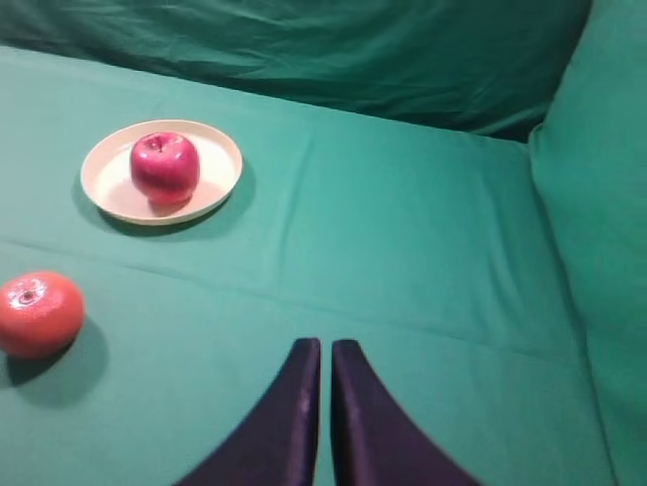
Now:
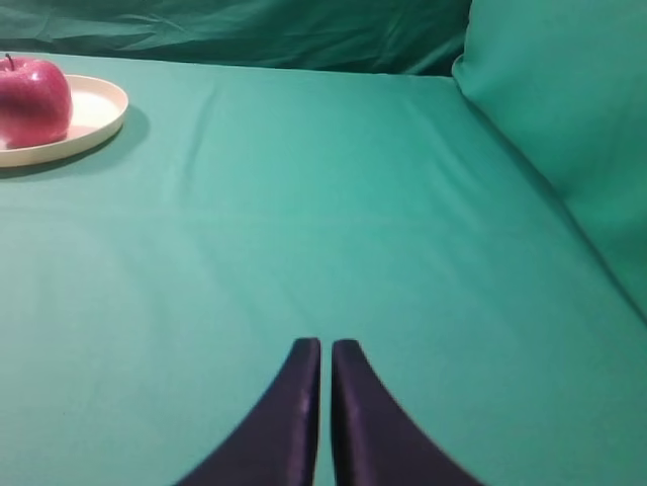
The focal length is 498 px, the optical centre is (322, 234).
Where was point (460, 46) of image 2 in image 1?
[542, 114]
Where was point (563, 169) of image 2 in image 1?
[589, 307]
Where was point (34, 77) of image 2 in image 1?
[177, 158]
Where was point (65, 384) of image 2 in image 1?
[197, 441]
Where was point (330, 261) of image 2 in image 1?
[382, 360]
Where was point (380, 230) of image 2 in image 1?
[426, 333]
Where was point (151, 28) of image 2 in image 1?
[262, 62]
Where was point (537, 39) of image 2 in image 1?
[598, 178]
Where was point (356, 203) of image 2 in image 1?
[411, 299]
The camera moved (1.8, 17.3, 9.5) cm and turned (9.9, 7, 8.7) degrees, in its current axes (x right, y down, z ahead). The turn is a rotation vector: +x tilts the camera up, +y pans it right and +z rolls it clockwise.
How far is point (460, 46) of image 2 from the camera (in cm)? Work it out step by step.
Match in image 1: (542, 114)
Lens distortion: small
Corrected for the turn = (542, 114) rotated by (-9.9, -7, -8.7) degrees = (455, 180)
Shift in y = 180 - 46 = 134 px
Pixels from centre = 180 - 234 = -54 px
Depth = (focal length * move down - pixels from centre * move ahead) / shift = (498 * 17.3 - (-54) * 9.5) / 134 = (8615.4 - (-513)) / 134 = 9128.4 / 134 = 68.1 cm
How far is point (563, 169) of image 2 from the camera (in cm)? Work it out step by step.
Match in image 1: (589, 307)
Lens distortion: small
Corrected for the turn = (589, 307) rotated by (-9.9, -7, -8.7) degrees = (536, 354)
Shift in y = 354 - 169 = 185 px
Pixels from centre = 354 - 234 = 120 px
Depth = (focal length * move down - pixels from centre * move ahead) / shift = (498 * 17.3 - 120 * 9.5) / 185 = (8615.4 - 1140) / 185 = 7475.4 / 185 = 40.4 cm
